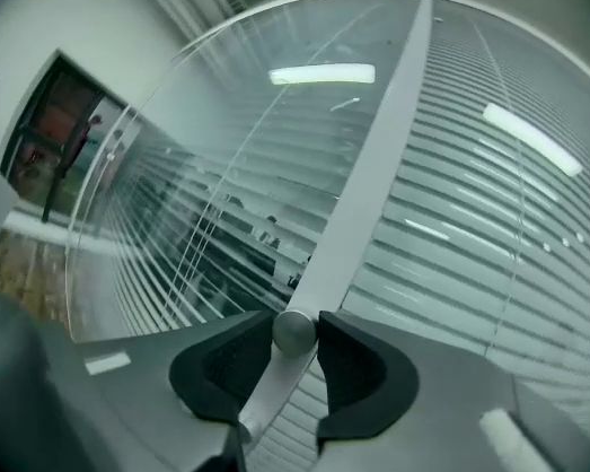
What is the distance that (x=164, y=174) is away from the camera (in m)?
0.278

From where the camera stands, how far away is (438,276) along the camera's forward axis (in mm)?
101

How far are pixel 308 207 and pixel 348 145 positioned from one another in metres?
0.076

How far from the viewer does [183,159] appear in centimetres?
26.3

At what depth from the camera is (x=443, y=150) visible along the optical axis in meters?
0.115

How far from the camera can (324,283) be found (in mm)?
111

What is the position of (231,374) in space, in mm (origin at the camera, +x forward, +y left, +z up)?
(64, 30, -64)

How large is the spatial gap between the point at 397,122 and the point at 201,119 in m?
0.352

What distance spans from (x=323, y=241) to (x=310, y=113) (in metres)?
0.168

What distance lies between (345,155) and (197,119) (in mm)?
330

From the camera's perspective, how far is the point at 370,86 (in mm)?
161

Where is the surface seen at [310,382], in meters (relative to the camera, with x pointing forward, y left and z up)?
(0.107, -0.011, -0.112)

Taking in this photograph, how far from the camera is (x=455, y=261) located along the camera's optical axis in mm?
97

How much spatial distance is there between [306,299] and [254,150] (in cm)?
18.6

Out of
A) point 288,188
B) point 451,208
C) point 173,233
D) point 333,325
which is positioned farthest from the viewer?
point 173,233

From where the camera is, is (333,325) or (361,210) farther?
(361,210)

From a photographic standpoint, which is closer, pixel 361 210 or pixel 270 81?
pixel 361 210

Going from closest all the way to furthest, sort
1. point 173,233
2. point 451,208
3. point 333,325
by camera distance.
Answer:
point 333,325, point 451,208, point 173,233

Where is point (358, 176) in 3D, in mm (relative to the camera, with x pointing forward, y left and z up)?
(119, -47, 45)

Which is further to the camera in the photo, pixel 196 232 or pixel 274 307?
pixel 196 232

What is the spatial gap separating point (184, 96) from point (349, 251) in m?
0.614

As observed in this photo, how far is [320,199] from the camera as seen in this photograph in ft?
0.497

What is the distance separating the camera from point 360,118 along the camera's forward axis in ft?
0.512
